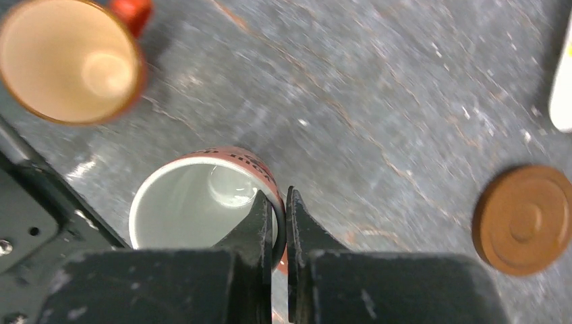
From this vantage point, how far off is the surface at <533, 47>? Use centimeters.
26.4 centimeters.
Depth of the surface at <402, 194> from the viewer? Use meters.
0.255 meters.
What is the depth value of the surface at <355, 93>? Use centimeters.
23.5 centimeters.
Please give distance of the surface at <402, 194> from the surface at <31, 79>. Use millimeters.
266 millimeters.
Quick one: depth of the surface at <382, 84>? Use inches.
9.4 inches.
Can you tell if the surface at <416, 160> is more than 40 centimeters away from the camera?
No.
